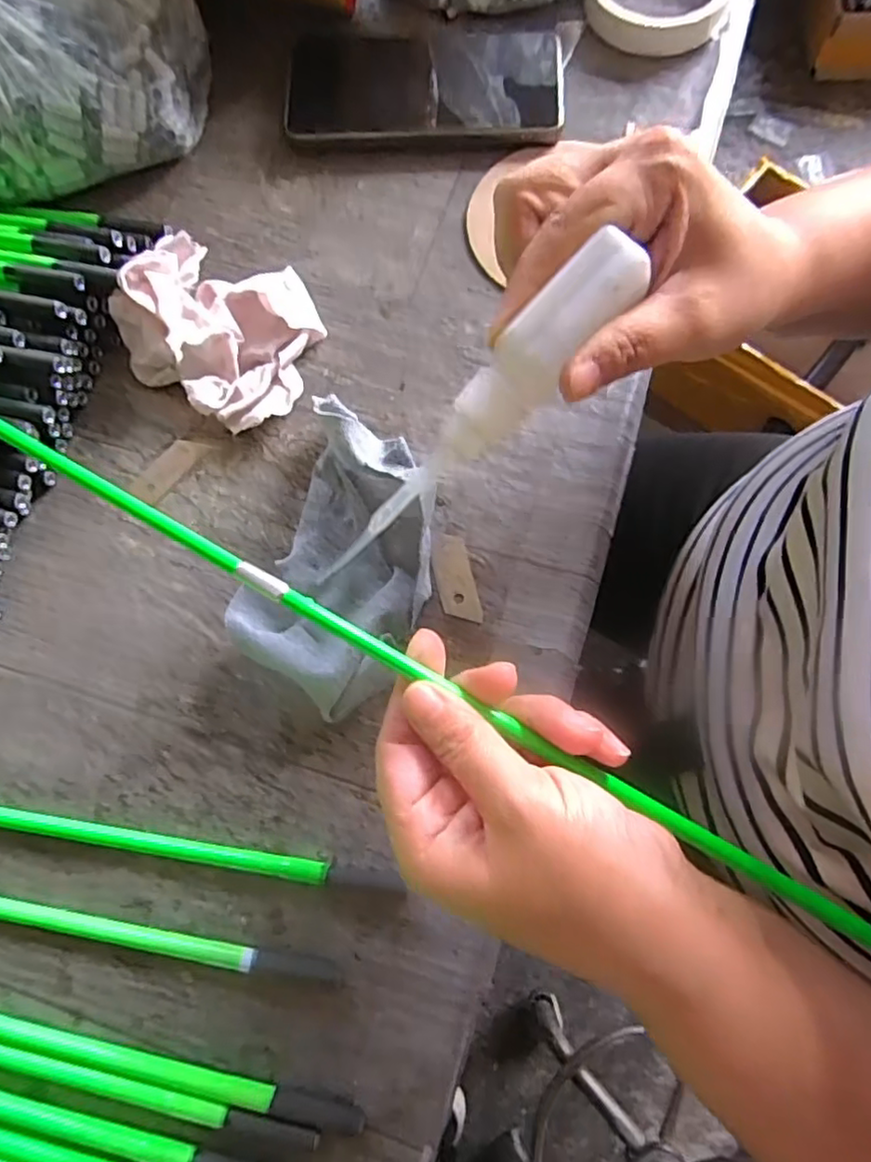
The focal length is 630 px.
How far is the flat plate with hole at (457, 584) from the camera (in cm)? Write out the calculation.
Opposite edges: (443, 533), (465, 621)
Actual span ≈ 4.4 cm
Span in the image = √((465 − 443)² + (621 − 533)²) = 91 px
Distance = focal length × actual span / span in the image = 630 × 4.4 / 91 = 30.5 cm
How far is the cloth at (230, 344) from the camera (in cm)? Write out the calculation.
Opposite edges: (109, 299), (303, 382)
Actual span ≈ 11.0 cm
Span in the image = √((303 − 109)² + (382 − 299)²) = 211 px
Distance = focal length × actual span / span in the image = 630 × 11.0 / 211 = 32.8 cm
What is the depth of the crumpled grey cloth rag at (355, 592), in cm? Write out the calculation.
Opposite edges: (401, 437), (297, 688)
Actual span ≈ 12.8 cm
Span in the image = √((401 − 297)² + (688 − 437)²) = 272 px
Distance = focal length × actual span / span in the image = 630 × 12.8 / 272 = 29.6 cm
